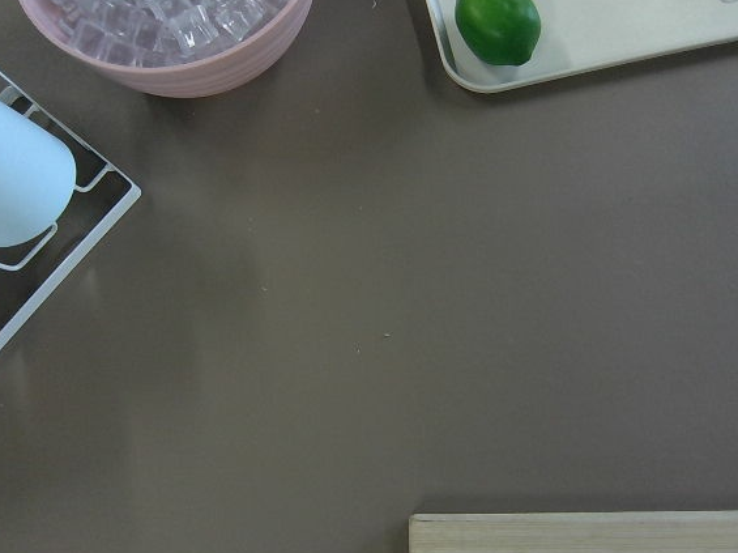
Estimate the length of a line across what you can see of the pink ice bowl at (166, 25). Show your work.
Actual size ≈ 15.4 cm
Opposite edges: (38, 31), (299, 31)
Apparent size = 299 - 38 = 261 px
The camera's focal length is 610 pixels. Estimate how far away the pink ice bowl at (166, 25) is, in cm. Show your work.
Distance = focal length * actual size / apparent size = 610 * 15.4 / 261 = 36.0 cm
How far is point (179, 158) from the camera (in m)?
0.438
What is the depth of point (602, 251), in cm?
41.4
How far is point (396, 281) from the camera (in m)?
0.415
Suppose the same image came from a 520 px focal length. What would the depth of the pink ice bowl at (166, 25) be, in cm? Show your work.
Distance = focal length * actual size / apparent size = 520 * 15.4 / 261 = 30.7 cm
